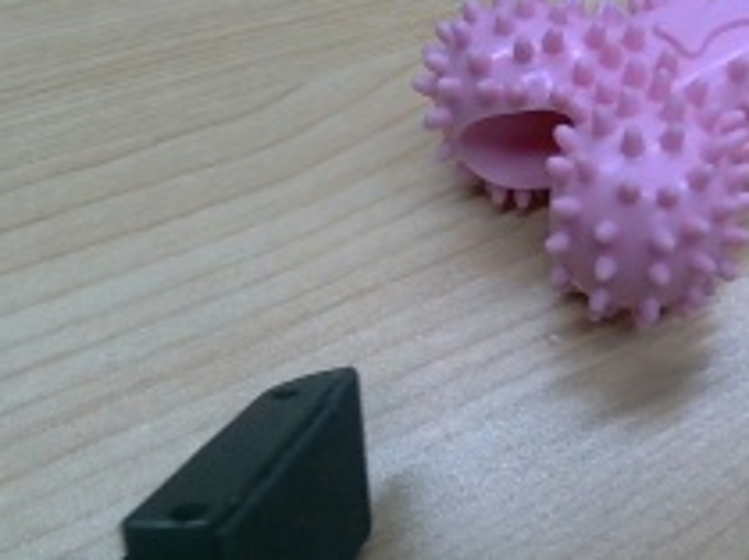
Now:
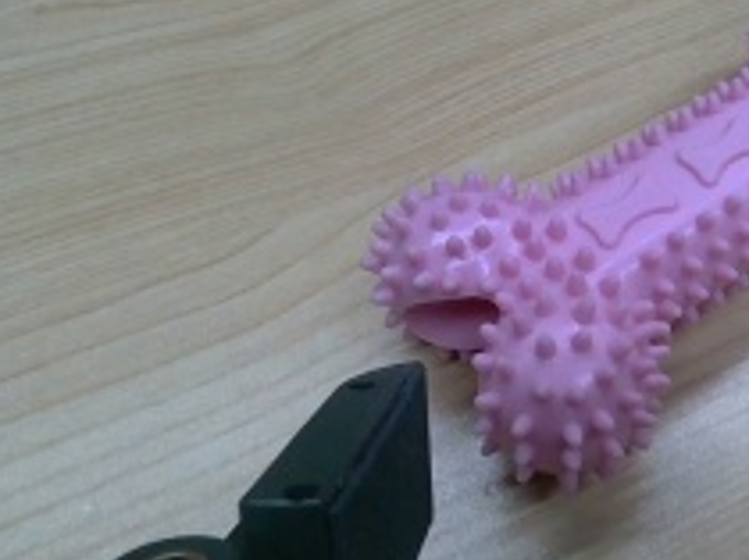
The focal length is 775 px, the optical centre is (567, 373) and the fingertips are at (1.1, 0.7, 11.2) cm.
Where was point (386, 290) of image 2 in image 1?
[442, 109]
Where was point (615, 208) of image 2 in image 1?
[697, 19]
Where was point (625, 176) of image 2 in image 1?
out of view
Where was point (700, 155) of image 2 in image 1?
out of view
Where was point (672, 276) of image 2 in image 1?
out of view
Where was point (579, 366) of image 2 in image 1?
[668, 166]
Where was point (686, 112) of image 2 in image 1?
out of view
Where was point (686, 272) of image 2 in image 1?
out of view
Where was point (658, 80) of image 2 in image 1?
out of view
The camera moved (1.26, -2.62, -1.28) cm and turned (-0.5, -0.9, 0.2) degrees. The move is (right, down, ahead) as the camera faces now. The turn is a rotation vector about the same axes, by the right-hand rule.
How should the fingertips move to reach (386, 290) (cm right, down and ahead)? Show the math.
In image 1: (442, 109)
Lens distortion: small
Without the rotation = (442, 109) rotated by (0.5, 0.9, -0.2) degrees = (453, 102)
Disparity in y = 102 - 290 = -188 px
Pixels from centre = 102 - 373 = -271 px
Depth = (focal length * move down - pixels from centre * move ahead) / disparity = (775 * (-2.62) - (-271) * (-1.28)) / (-188) = (-2030.5 - 346.88) / (-188) = -2377.38 / (-188) = 12.6 cm
Right of the camera = (x - centre x) * depth / focal length = (386 - 567) * 12.6 / 775 = -2.9 cm
Down from the camera = (y - centre y) * depth / focal length = (290 - 373) * 12.6 / 775 = -1.3 cm
From the fingertips = (right, down, depth) - fingertips = (-2.9, -1.3, 12.6) - (1.1, 0.7, 11.2) = (-4.0, -2.0, 1.4) cm
Between the fingers? no
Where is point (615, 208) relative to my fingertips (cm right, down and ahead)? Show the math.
In image 1: (697, 19)
Lens distortion: small
Without the rotation = (697, 19) rotated by (0.5, 0.9, -0.2) degrees = (709, 9)
Disparity in y = 9 - 208 = -199 px
Pixels from centre = 9 - 373 = -364 px
Depth = (focal length * move down - pixels from centre * move ahead) / disparity = (775 * (-2.62) - (-364) * (-1.28)) / (-199) = (-2030.5 - 465.92) / (-199) = -2496.42 / (-199) = 12.5 cm
Right of the camera = (x - centre x) * depth / focal length = (615 - 567) * 12.5 / 775 = 0.8 cm
Down from the camera = (y - centre y) * depth / focal length = (208 - 373) * 12.5 / 775 = -2.7 cm
From the fingertips = (right, down, depth) - fingertips = (0.8, -2.7, 12.5) - (1.1, 0.7, 11.2) = (-0.3, -3.4, 1.3) cm
Between the fingers? no
